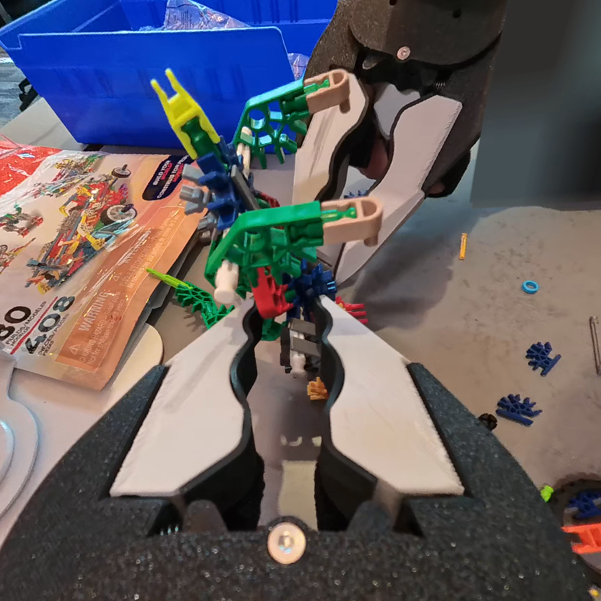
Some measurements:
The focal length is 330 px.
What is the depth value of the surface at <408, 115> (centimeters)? Close to 16.9 cm.
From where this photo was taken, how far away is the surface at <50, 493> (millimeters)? I'd estimate 57 mm.
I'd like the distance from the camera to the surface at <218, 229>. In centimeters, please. Somewhere near 11.2 cm.
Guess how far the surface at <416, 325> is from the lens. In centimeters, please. Maybe 21.9 cm.
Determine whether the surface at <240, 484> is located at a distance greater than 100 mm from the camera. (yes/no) No
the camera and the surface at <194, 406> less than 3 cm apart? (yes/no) No
